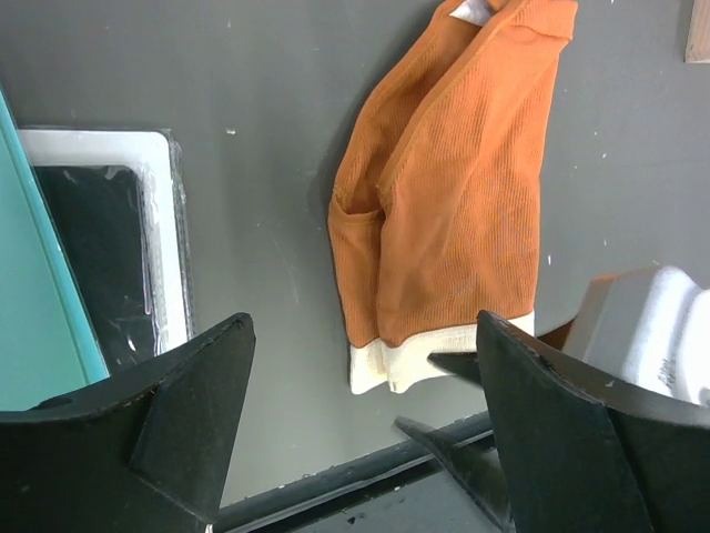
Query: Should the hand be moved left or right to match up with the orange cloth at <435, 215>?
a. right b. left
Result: a
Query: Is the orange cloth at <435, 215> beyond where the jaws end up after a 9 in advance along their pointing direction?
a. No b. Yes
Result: a
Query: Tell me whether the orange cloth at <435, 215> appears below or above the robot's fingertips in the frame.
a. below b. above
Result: b
